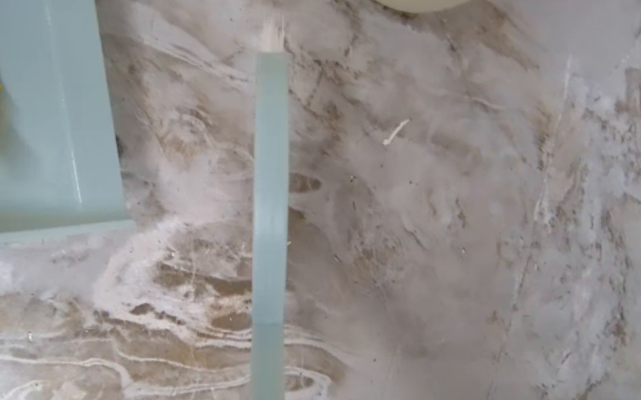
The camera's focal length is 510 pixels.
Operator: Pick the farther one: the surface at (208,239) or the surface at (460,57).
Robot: surface at (460,57)
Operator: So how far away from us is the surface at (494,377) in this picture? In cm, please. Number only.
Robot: 30.4
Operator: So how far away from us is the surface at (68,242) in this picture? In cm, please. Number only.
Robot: 20.6
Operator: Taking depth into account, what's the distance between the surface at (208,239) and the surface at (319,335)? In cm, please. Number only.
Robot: 7.4
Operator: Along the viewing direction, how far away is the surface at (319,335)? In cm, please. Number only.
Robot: 25.7
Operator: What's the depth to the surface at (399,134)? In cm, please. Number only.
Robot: 27.1
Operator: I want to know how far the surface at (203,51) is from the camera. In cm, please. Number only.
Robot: 22.9
